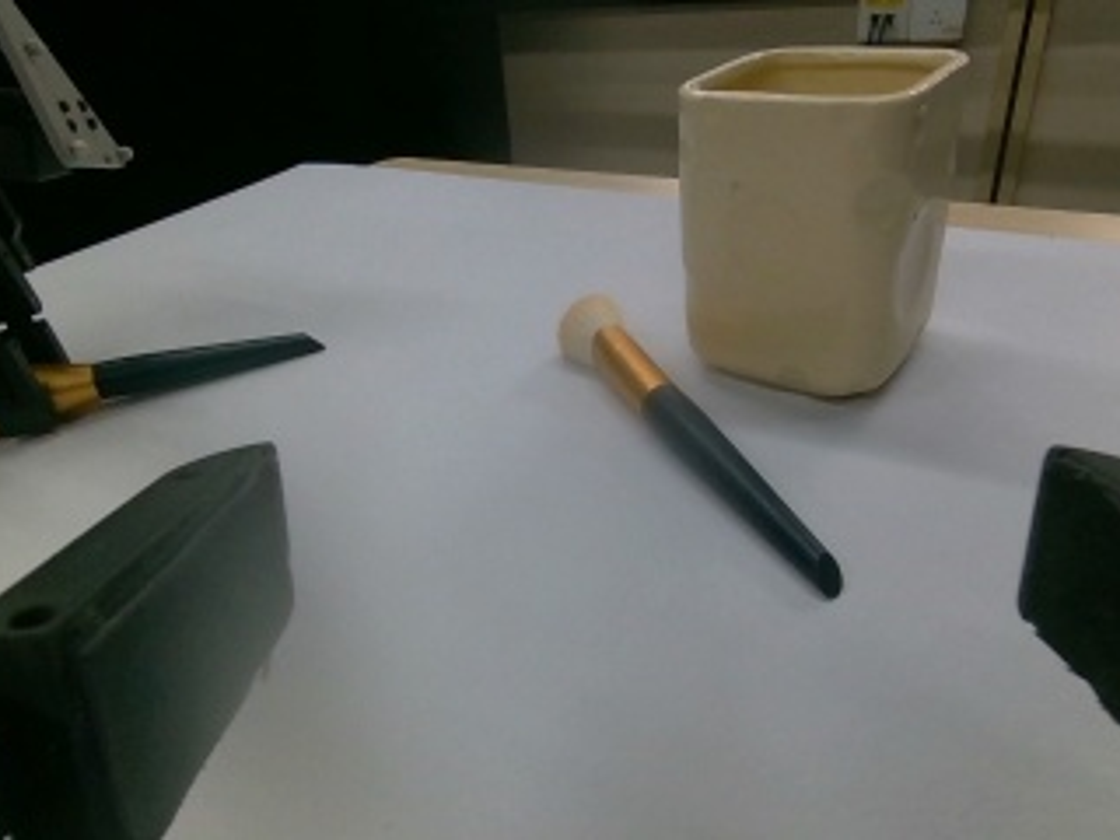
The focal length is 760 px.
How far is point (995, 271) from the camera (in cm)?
36.1
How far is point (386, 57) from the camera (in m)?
1.302
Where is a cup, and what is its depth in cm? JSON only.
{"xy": [817, 127], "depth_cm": 22.9}
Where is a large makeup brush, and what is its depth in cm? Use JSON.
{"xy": [596, 341], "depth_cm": 30.7}
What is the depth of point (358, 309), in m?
0.402
